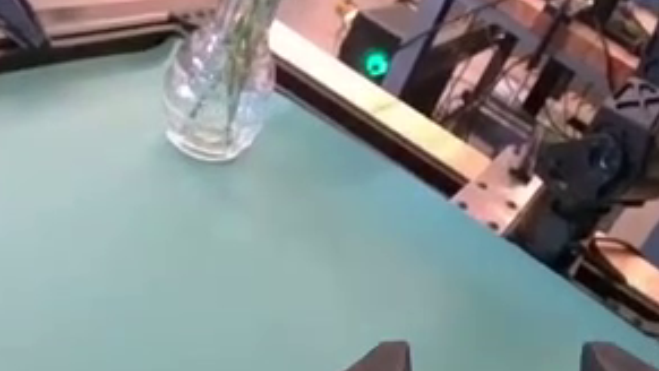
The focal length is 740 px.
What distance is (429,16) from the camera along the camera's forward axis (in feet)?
5.370

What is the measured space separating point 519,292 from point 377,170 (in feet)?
0.511

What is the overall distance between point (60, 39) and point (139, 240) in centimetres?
20.6

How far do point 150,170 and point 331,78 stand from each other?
0.993 feet

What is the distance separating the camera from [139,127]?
1.781ft

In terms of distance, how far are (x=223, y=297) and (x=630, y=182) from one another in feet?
0.953

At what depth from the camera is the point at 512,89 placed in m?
2.875

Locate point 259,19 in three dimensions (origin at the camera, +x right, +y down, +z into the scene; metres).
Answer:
(-0.043, -0.108, 0.504)

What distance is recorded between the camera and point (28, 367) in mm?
347

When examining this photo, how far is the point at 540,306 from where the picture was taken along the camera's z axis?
537mm

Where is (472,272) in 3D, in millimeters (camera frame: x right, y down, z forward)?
(108, 66, 542)

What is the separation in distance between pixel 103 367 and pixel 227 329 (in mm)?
71

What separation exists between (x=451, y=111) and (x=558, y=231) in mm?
1999

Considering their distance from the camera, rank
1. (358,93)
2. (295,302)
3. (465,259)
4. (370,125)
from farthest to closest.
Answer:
(358,93) > (370,125) > (465,259) > (295,302)

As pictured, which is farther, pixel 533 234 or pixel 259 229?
pixel 533 234

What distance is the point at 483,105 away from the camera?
262.4 centimetres

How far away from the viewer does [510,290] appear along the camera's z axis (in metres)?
0.540

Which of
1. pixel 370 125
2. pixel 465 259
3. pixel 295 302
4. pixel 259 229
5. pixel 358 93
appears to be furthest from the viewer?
pixel 358 93

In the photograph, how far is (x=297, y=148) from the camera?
1.963ft

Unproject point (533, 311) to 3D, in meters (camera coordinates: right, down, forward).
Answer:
(0.152, 0.093, 0.528)

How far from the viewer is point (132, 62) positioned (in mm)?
615

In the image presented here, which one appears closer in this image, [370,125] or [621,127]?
[621,127]
